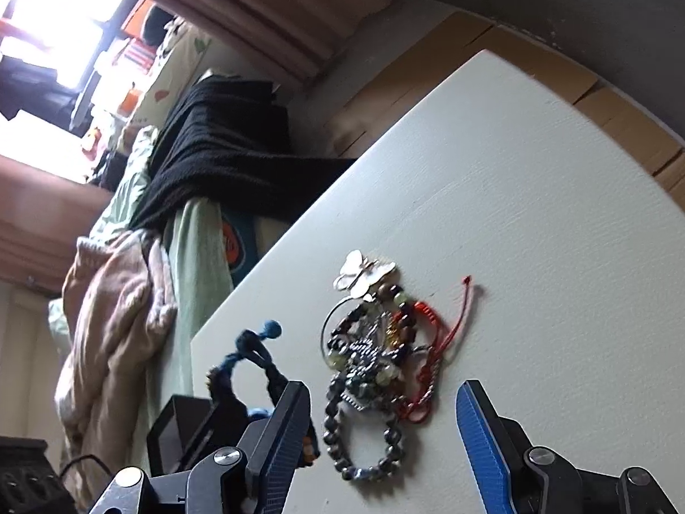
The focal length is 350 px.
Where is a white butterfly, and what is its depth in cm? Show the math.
Pixel: (361, 272)
Opposite edges: (354, 297), (372, 259)
Span in pixels = √((372 − 354)² + (297 − 259)²) = 42 px
Physical span ≈ 2.7 cm
Depth = focal length × physical span ÷ span in pixels = 350 × 2.7 ÷ 42 = 22.5 cm
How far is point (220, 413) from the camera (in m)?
0.146
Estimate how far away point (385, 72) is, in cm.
101.8
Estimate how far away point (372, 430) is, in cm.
19.0
